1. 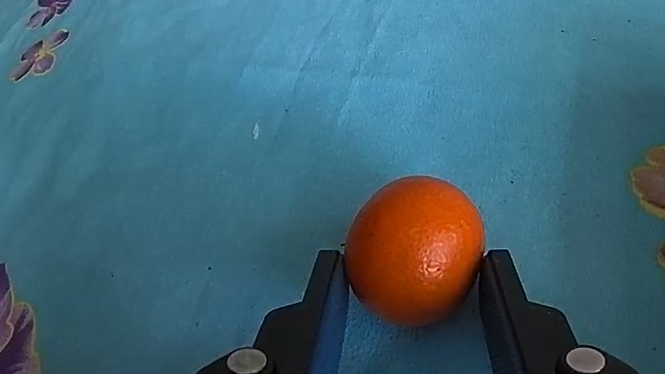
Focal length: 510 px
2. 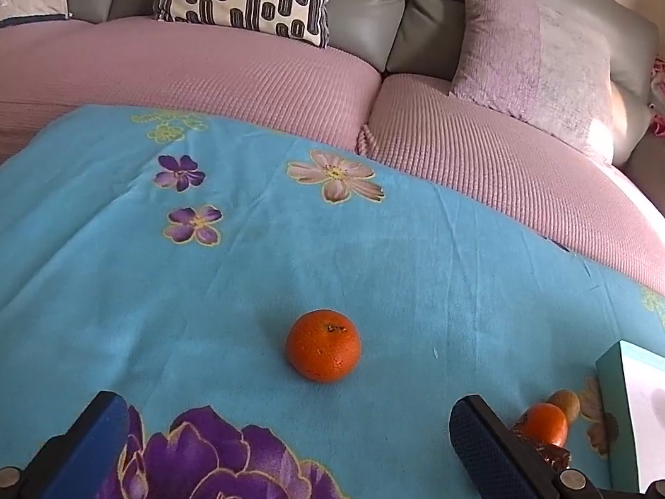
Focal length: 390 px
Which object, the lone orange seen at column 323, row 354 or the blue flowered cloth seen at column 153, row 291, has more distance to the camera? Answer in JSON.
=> {"result": "blue flowered cloth"}
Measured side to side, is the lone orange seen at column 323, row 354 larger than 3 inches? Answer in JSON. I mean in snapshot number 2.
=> {"result": false}
